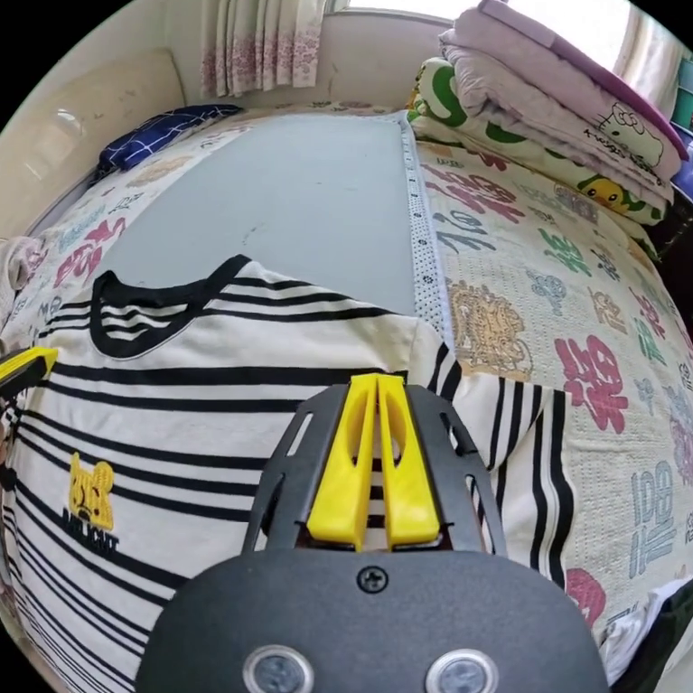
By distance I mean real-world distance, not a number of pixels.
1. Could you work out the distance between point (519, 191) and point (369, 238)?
Close to 61.6 centimeters.
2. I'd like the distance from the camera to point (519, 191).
Maybe 59.4 centimeters.
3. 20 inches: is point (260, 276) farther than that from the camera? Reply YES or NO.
NO.
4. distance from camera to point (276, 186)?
Approximately 46.5 centimeters.
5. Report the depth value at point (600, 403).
The depth is 25.1 centimeters.
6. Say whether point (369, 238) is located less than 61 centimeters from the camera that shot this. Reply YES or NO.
YES.
